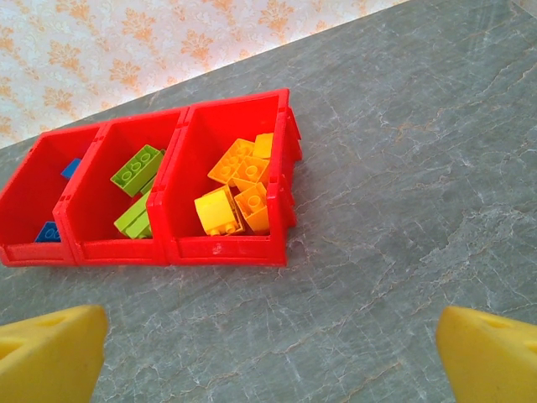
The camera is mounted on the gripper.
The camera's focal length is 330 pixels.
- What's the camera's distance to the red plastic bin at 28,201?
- 16.8 inches
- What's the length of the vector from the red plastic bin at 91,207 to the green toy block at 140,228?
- 3.0 inches
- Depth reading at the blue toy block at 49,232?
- 16.4 inches
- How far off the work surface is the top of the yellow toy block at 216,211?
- 2.3 inches
